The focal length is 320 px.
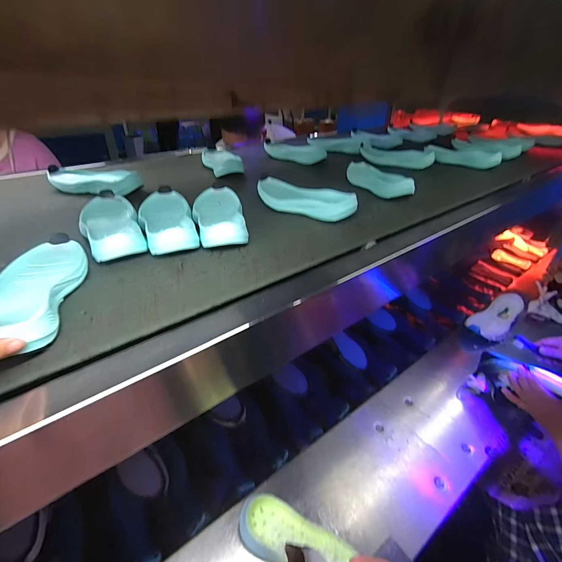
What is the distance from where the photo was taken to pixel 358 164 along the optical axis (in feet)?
2.695

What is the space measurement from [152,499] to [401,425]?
535 mm

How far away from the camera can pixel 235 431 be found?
0.712 metres

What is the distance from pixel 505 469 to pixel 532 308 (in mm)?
544

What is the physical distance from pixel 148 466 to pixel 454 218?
766mm

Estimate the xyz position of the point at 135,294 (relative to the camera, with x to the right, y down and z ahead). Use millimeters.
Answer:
(-179, 17, 389)

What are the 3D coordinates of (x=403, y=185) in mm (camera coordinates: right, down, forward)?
(260, -201, 670)

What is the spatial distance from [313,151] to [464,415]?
81.3cm

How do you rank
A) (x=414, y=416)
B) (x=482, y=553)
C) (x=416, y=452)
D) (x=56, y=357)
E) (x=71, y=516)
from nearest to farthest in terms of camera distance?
(x=56, y=357), (x=71, y=516), (x=416, y=452), (x=414, y=416), (x=482, y=553)

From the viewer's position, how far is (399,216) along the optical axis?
0.615 meters

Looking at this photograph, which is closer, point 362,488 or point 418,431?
point 362,488

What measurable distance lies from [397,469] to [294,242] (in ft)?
1.628

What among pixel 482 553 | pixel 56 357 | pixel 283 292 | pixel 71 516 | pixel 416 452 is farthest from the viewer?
pixel 482 553

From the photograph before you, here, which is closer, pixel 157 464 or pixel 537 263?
pixel 157 464

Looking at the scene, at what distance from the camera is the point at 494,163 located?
914 mm

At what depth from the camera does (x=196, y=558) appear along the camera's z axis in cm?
51.1

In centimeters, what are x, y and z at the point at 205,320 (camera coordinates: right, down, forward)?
(-8.3, 4.4, 34.7)

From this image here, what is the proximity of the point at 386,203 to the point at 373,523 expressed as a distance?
60.3 cm

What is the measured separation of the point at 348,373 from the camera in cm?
87.9

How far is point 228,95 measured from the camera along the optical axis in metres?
0.110

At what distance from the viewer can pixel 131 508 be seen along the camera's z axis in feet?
1.970

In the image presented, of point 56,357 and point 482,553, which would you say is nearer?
point 56,357

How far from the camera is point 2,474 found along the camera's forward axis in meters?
0.520
